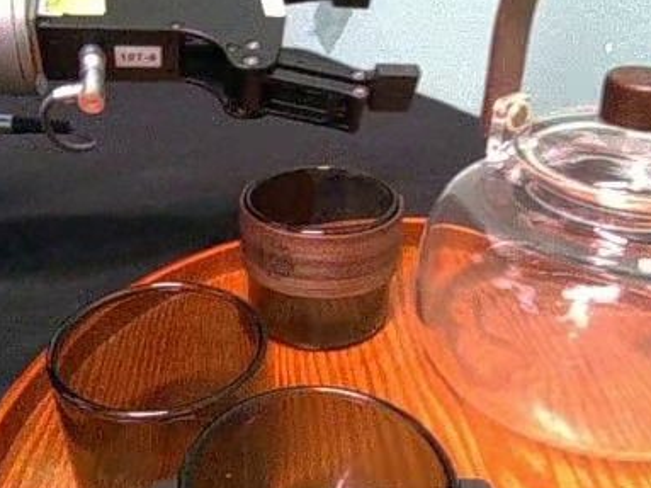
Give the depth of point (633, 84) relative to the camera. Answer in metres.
0.234m

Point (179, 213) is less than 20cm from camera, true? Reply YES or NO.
NO

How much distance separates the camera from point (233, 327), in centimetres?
22.7cm

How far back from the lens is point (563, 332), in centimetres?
23.4cm

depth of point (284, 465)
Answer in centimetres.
18.8cm

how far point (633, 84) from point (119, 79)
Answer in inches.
7.8in

